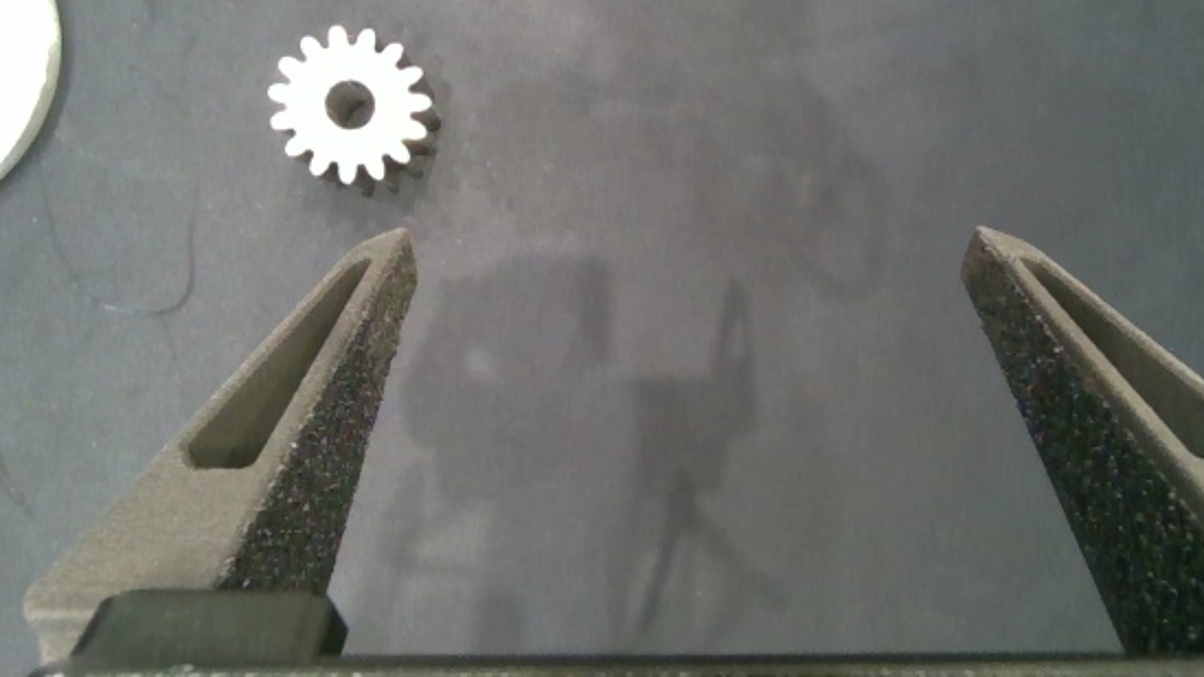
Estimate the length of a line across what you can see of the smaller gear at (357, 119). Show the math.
Physical span ≈ 4.6 cm
Endpoints: (319, 42), (384, 174)
Span in pixels = √((384 − 319)² + (174 − 42)²) = 147 px
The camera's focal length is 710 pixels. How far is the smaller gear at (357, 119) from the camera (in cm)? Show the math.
Distance from the camera = focal length × physical span ÷ span in pixels = 710 × 4.6 ÷ 147 = 22.2 cm
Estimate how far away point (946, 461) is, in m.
0.291
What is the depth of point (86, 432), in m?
0.248
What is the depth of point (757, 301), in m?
0.278
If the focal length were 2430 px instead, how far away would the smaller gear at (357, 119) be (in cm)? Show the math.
Distance from the camera = focal length × physical span ÷ span in pixels = 2430 × 4.6 ÷ 147 = 76.0 cm
